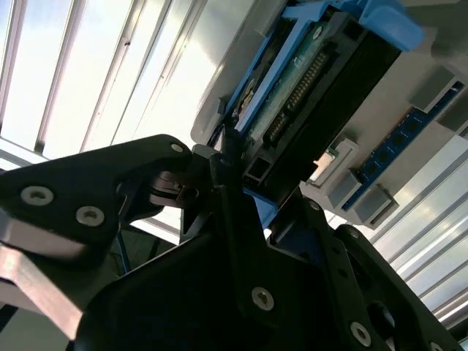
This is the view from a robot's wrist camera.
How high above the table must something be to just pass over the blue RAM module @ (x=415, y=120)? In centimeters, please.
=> Approximately 2.7 cm
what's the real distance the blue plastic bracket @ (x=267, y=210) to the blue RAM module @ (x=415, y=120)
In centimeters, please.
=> Approximately 19.2 cm
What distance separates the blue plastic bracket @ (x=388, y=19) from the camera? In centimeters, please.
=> Approximately 9.0 cm
